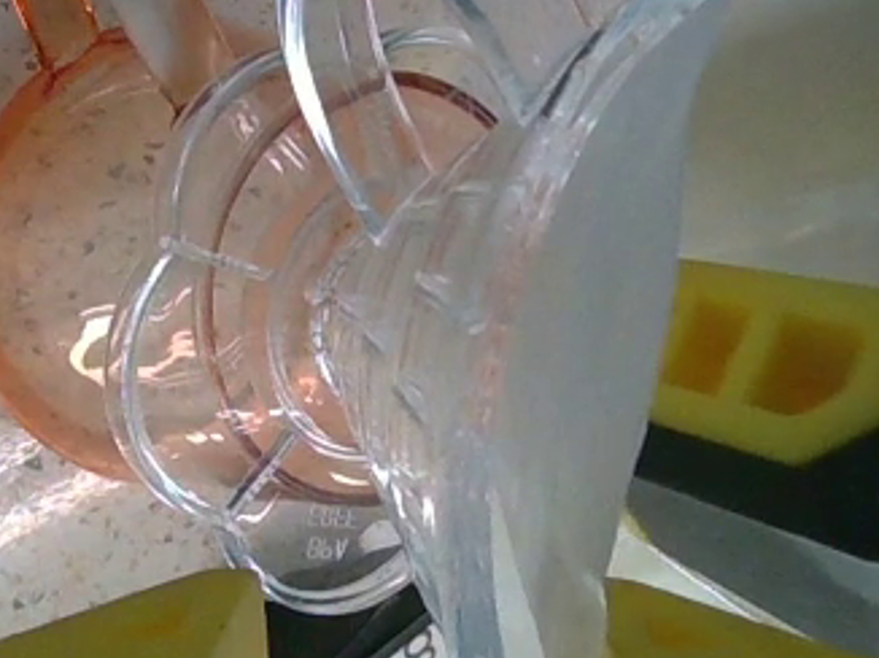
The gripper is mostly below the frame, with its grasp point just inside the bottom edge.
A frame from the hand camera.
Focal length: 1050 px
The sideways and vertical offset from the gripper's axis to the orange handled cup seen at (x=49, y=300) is 0.080 meters to the left and 0.042 meters down.
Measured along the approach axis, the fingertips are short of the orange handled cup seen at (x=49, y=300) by 0.130 meters.
